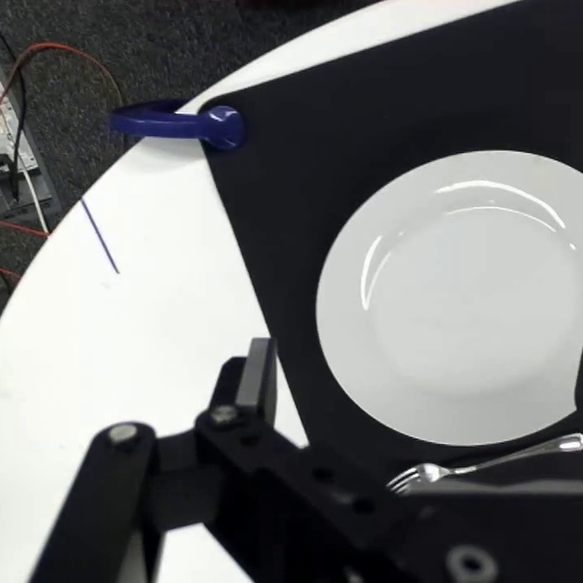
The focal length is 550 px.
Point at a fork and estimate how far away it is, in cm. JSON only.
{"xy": [427, 472], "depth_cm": 50.7}
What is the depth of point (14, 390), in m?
0.504
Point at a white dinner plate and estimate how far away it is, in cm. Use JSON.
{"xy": [484, 270], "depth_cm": 42.7}
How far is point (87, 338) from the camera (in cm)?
47.9
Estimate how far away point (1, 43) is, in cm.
108.7
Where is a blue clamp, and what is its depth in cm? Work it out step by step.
Location: (146, 120)
Opposite edges: (113, 110), (244, 131)
Size in the image = √((244 − 113)² + (131 − 110)²) = 133 px
Physical size ≈ 9.7 cm
Depth = focal length × physical size / size in the image = 550 × 9.7 / 133 = 40.1 cm
